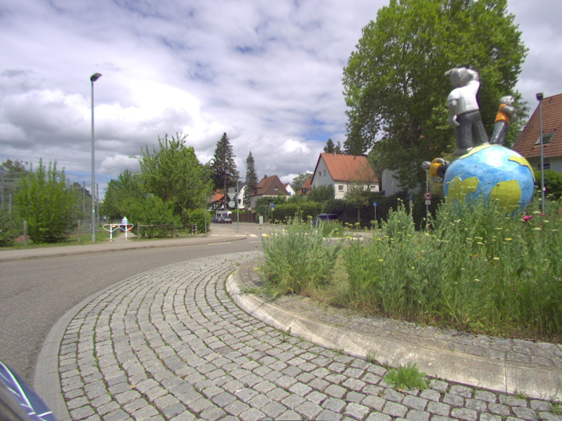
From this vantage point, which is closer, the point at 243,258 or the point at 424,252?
the point at 424,252

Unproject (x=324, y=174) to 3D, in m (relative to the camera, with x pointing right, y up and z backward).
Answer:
(7.51, 6.10, -60.29)

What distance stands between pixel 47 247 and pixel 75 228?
341 cm

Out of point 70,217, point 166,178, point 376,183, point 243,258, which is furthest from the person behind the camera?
point 376,183

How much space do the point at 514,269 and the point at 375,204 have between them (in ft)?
102

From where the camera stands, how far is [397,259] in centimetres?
437

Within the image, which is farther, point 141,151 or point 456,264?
point 141,151

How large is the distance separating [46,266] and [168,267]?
160 inches

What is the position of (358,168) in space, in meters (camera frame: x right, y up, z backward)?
(12.25, 6.38, -54.97)

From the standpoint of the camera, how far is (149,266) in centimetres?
1072

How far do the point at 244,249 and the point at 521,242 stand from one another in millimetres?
13132

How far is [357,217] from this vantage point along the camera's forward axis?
39.9 metres

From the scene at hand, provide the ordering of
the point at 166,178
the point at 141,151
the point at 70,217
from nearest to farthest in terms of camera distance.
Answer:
the point at 70,217 < the point at 141,151 < the point at 166,178

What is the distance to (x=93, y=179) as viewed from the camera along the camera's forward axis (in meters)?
18.0

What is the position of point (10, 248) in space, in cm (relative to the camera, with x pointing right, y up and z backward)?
(-1152, -156, -1539)

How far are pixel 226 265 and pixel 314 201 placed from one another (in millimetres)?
45600

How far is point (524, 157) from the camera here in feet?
24.1

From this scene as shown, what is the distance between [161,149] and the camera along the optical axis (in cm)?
2362

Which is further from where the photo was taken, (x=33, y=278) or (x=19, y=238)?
(x=19, y=238)

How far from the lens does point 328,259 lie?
5.60 meters

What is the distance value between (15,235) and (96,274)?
351 inches

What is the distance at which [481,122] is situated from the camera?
7.65 m

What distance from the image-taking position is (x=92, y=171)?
17.9m
